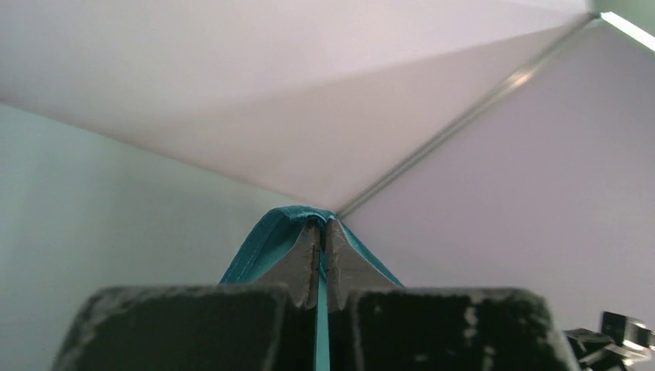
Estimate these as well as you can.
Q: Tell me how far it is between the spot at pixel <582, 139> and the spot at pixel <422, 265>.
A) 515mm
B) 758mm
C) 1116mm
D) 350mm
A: A)
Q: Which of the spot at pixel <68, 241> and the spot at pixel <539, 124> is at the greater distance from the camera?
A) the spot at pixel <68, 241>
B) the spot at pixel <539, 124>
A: B)
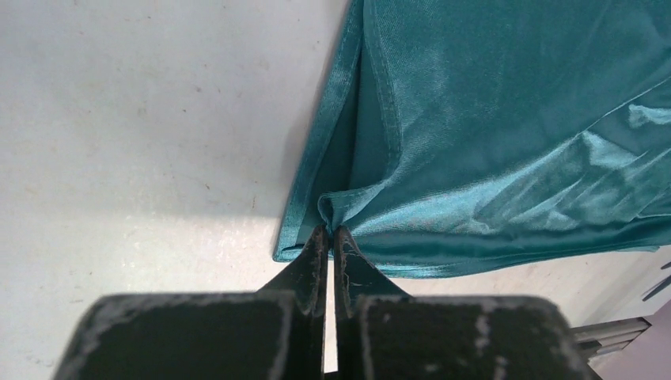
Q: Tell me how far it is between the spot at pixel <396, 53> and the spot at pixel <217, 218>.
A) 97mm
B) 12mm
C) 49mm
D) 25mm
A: A)
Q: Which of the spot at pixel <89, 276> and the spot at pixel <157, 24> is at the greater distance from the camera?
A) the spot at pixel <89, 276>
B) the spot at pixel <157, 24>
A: A)
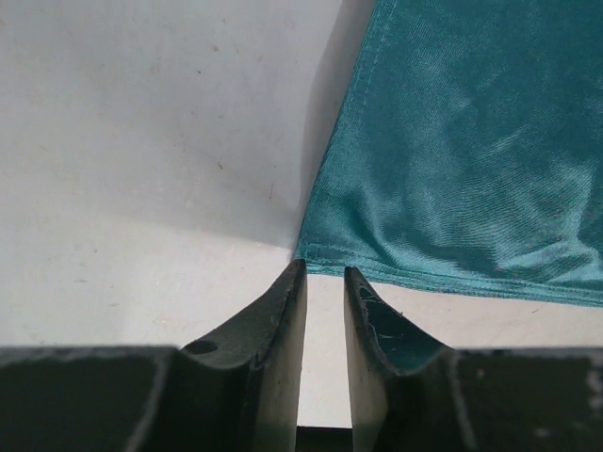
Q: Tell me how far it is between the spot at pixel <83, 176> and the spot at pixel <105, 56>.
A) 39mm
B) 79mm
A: A)
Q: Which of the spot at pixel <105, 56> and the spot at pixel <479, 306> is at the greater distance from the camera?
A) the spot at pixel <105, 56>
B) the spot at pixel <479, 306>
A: B)
